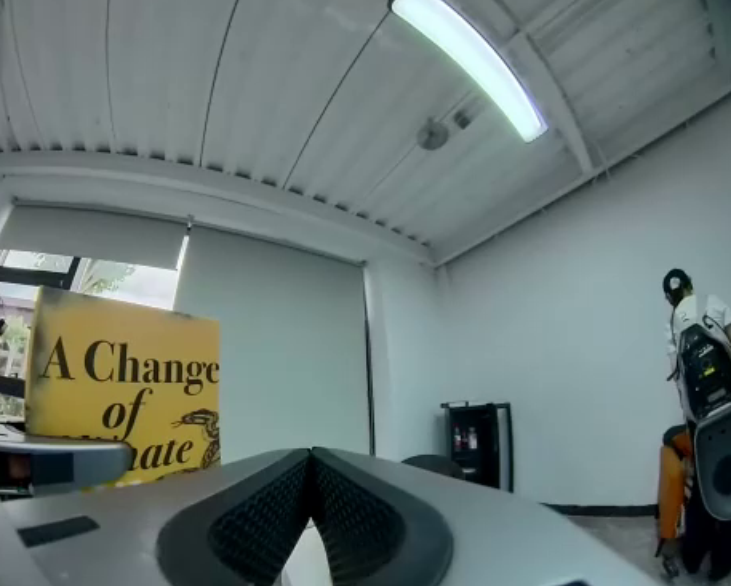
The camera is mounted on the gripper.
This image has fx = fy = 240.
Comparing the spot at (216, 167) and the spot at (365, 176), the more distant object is the spot at (365, 176).
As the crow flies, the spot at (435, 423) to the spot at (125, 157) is 3.52 m.
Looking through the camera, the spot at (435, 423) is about 2.13 m away.
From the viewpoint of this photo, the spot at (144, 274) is 1.31 m away.
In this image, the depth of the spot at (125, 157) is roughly 1.18 m.
